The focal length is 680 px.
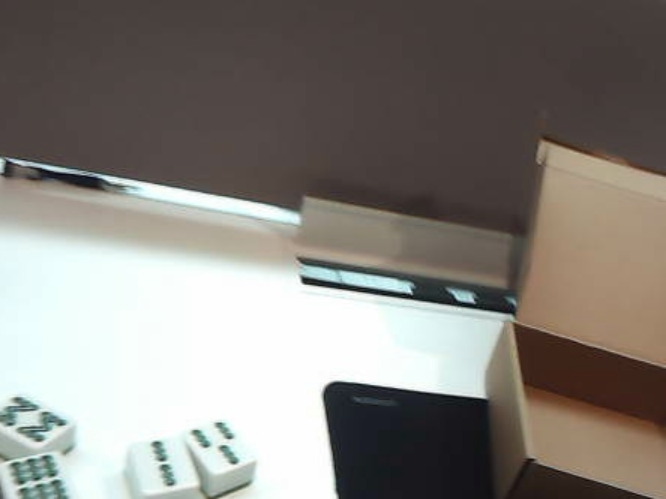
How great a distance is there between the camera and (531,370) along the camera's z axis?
598mm

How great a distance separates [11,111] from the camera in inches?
28.03

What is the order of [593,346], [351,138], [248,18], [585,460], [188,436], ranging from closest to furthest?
[188,436] → [585,460] → [593,346] → [248,18] → [351,138]

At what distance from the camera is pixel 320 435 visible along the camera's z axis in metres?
0.491

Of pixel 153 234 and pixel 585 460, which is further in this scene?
pixel 153 234

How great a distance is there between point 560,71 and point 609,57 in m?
0.056

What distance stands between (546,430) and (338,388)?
179 millimetres

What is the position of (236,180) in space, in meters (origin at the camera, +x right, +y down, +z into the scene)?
(-0.106, -0.075, 0.768)

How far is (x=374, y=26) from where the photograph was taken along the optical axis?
70.0 cm

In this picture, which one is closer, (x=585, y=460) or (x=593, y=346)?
(x=585, y=460)

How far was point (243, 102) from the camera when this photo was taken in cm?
72.7

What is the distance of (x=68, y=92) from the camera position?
2.321 feet

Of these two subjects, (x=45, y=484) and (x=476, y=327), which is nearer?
(x=45, y=484)

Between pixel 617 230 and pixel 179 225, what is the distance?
0.442m

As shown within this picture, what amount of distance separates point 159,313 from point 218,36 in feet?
0.938

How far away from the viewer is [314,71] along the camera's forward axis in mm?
717

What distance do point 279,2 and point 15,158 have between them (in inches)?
12.32

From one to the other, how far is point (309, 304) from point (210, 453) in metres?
0.249

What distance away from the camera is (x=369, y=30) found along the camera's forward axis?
702mm

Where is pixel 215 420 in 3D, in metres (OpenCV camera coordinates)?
(-0.077, 0.112, 0.449)

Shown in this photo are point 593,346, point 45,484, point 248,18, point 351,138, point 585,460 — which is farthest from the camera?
point 351,138

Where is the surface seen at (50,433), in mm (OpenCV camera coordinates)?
(-164, 108, 410)

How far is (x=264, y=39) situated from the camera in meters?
0.698
